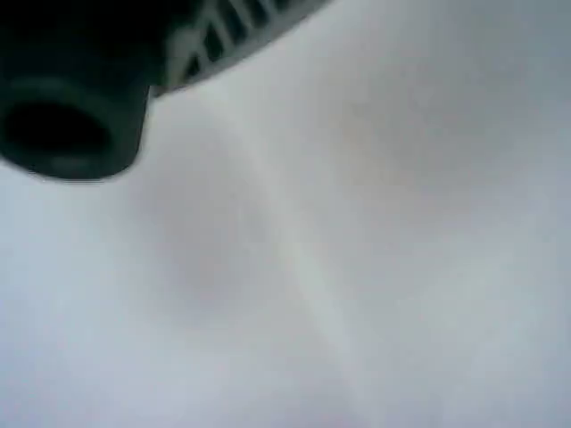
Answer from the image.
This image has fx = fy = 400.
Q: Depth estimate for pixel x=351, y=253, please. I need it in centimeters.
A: 19.8
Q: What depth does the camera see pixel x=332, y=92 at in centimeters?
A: 18.9
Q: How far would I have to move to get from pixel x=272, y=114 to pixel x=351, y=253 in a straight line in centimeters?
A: 7.8
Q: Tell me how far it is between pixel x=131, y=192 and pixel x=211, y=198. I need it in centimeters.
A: 4.3
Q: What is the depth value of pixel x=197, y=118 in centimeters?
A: 20.0
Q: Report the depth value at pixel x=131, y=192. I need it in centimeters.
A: 21.0
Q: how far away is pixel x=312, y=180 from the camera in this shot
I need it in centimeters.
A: 19.5
